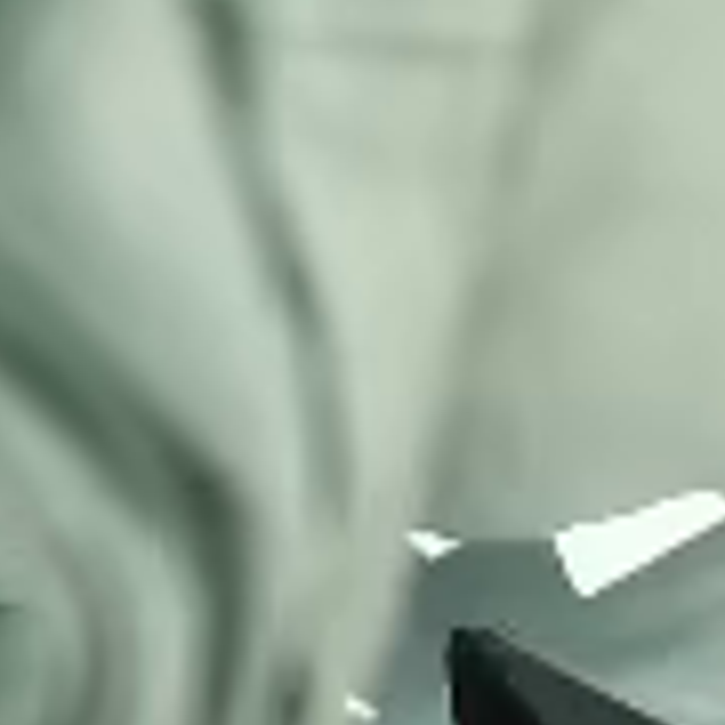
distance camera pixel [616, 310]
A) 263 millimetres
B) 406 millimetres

B

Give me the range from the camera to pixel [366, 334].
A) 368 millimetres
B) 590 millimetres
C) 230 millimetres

A

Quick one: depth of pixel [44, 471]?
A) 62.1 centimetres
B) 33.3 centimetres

B

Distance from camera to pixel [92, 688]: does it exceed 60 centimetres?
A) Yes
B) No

B

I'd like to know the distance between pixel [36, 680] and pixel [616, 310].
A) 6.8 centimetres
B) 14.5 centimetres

B

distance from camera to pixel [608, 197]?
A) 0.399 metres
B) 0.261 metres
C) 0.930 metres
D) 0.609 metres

A

